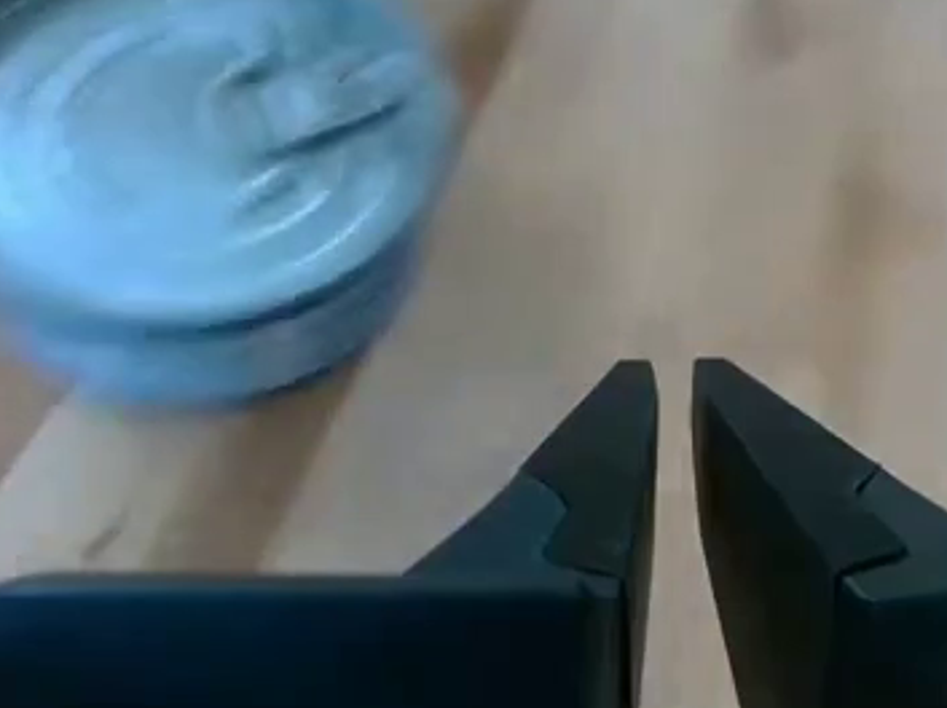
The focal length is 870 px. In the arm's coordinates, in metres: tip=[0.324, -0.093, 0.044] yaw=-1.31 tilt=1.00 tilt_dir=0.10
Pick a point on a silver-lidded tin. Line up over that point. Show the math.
Silver-lidded tin: at (181, 105)
Spot straight below the gripper: (585, 543)
Error right in the image ≈ -0.079 m
Error up in the image ≈ 0.057 m
Image right, in the arm's axes = (cos(yaw), sin(yaw)) = (cos(-1.31), sin(-1.31)) = (0.258, -0.966)
Image up, in the arm's axes = (-sin(yaw), cos(yaw)) = (0.966, 0.258)
Move = error right × image right + error up × image up = -0.079 × (0.258, -0.966) + 0.057 × (0.966, 0.258) = (0.035, 0.091) m
Target = tip + move = (0.324, -0.093) + (0.035, 0.091) = (0.359, -0.002) m
Length of the move = √(0.035² + 0.091²) = 0.097 m
Already lined up (within 0.02 m)? 0.097 ≥ 0.02, so no
